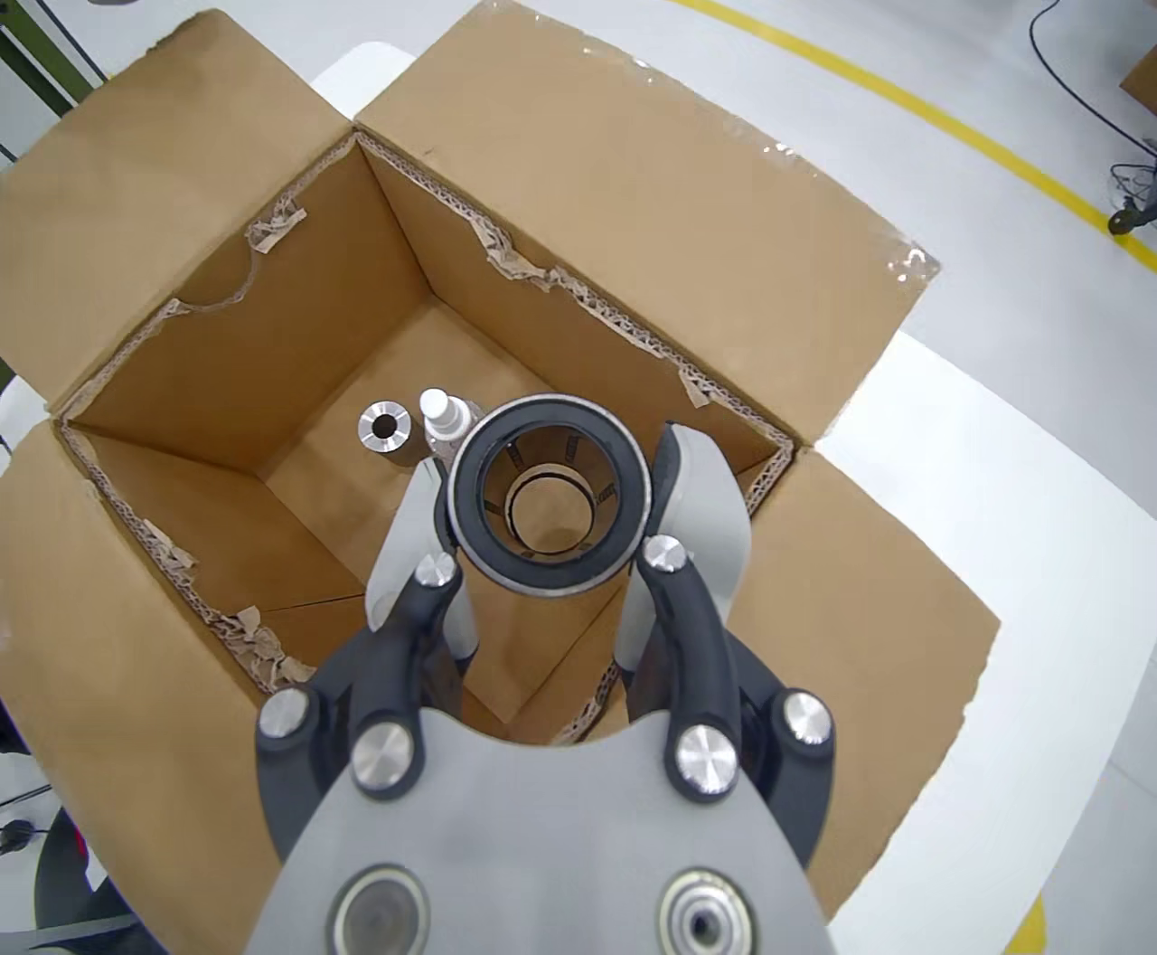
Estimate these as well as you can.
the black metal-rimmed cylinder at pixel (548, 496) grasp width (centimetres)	4.8
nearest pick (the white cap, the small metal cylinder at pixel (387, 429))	white cap
